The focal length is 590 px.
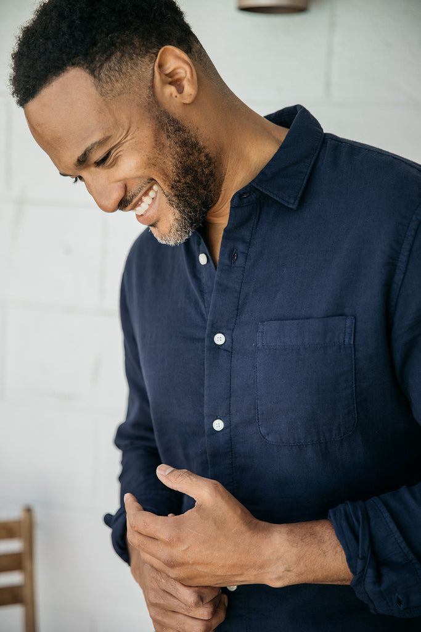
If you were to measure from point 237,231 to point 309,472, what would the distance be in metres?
0.40

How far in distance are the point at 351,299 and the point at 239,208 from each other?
24 centimetres

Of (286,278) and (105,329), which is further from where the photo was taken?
(105,329)

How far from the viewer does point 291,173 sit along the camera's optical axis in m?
0.95

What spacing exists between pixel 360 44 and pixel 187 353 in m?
0.86

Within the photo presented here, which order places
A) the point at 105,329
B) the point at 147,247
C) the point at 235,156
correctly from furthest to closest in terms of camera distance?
the point at 105,329, the point at 147,247, the point at 235,156

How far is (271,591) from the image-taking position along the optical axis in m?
0.97

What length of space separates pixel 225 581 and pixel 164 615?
15 cm

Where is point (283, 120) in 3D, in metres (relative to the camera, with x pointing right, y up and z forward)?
(0.14, 0.36, 1.09)

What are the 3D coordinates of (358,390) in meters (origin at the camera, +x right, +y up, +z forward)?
(0.22, -0.11, 0.88)

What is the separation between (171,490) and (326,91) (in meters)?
0.98

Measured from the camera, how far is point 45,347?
1.74 metres

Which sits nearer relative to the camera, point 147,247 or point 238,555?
point 238,555

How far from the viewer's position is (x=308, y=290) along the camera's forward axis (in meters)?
0.91

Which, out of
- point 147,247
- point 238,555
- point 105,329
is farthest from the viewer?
point 105,329

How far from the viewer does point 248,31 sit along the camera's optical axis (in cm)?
143

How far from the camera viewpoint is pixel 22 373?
177 cm

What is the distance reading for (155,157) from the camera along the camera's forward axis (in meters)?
0.95

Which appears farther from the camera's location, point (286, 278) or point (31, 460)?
point (31, 460)

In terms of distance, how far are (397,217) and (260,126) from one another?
0.31 metres

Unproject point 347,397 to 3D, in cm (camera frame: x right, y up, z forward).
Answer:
(20, -12, 88)

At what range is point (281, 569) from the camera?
0.83 m

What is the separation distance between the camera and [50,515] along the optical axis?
1808 mm
